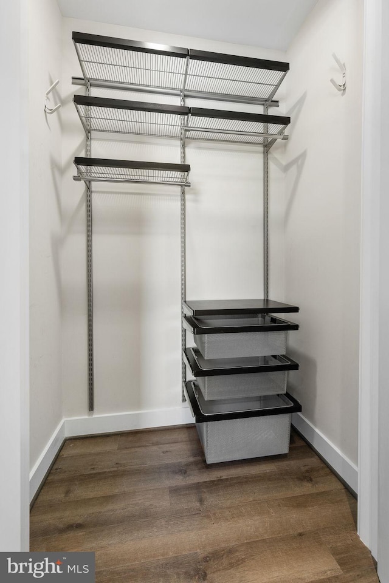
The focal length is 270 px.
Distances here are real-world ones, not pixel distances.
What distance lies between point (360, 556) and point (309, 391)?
2.30ft

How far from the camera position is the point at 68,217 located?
1.54m

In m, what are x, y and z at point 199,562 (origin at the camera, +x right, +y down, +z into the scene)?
(0.02, 0.88, 0.87)

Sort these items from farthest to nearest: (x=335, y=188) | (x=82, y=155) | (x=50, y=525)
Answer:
(x=82, y=155)
(x=335, y=188)
(x=50, y=525)

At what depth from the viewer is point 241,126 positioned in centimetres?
160

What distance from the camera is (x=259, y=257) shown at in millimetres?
1753

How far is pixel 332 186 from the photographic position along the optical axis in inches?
51.5

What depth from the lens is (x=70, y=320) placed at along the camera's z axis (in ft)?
5.12

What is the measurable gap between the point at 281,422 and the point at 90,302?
1.22m

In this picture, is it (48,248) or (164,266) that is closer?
(48,248)

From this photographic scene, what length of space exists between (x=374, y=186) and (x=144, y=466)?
1.56 meters

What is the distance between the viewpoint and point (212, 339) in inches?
49.3

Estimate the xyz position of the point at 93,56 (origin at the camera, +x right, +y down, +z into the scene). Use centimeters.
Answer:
(-54, -126, 143)

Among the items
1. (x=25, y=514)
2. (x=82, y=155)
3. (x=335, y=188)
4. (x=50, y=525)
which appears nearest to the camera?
(x=25, y=514)

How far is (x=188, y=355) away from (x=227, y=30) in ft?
6.28

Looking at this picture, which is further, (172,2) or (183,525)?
(172,2)

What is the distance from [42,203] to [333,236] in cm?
140

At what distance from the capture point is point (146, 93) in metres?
1.58

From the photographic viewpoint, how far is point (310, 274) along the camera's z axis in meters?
1.49

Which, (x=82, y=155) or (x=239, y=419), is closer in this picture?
(x=239, y=419)

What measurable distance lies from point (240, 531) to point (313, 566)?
243 millimetres

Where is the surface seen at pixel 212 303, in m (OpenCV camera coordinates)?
(0.10, 0.07, 1.51)

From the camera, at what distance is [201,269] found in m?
1.68
